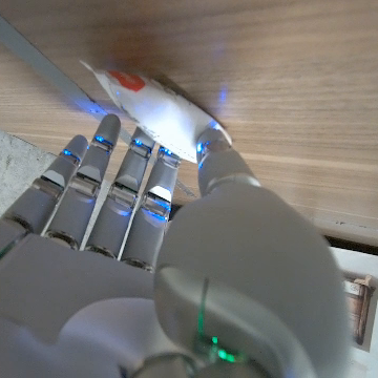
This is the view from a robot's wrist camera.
larger camera distance the point at (170, 91) or the point at (33, 112): the point at (33, 112)
sensor-to-point at (260, 132) distance: 16.7 cm
the point at (7, 119) z-depth: 23.5 cm
the point at (365, 321) / the point at (7, 119) distance: 73.3 cm
the point at (205, 66) depth from viewpoint: 11.1 cm
